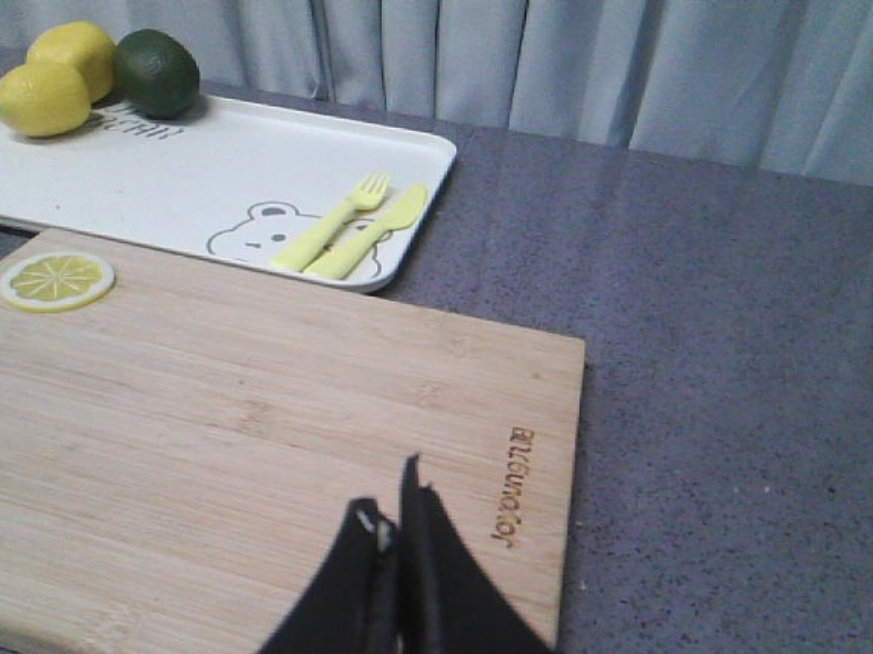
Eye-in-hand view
farther from viewpoint the tray at (222, 183) vs the wooden cutting board - the tray
the green fruit at (158, 75) physical width - 6.6 centimeters
camera range to the green fruit at (158, 75) - 62.0 centimeters
